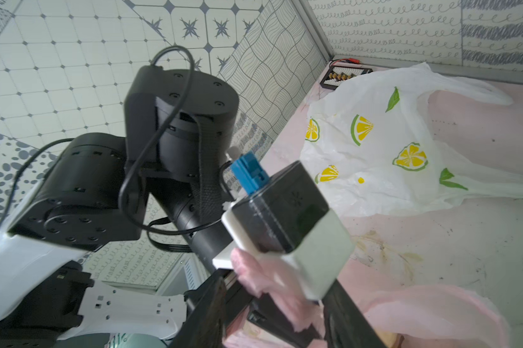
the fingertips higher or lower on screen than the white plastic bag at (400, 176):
lower
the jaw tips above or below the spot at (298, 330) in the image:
above
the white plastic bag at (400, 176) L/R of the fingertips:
right
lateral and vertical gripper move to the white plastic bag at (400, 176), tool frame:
right 219 mm and down 85 mm
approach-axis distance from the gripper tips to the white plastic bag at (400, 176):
256 mm
